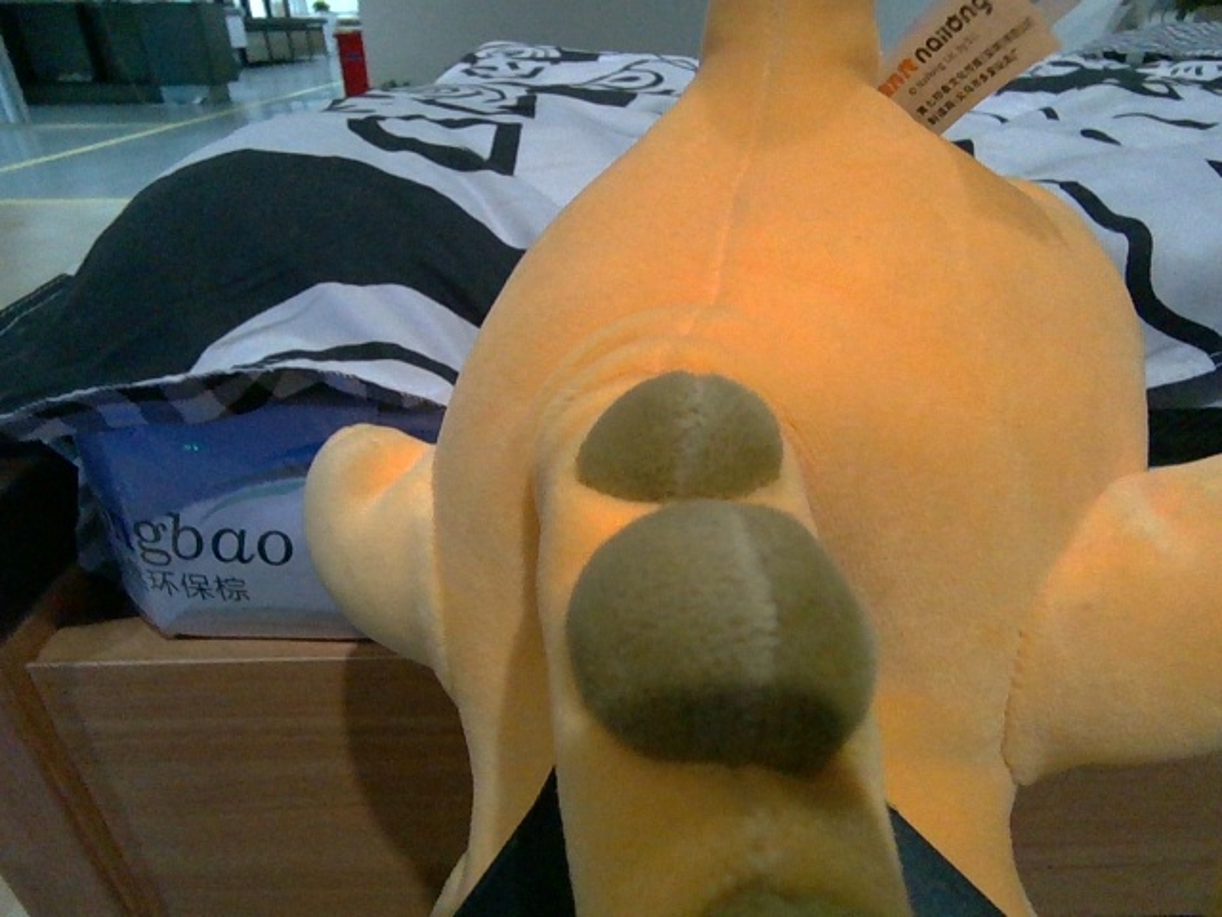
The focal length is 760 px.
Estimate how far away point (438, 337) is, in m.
0.215
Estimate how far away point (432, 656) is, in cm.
13.0
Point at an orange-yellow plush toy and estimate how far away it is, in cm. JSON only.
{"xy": [617, 597], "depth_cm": 6.1}
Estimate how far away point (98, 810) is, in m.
0.281
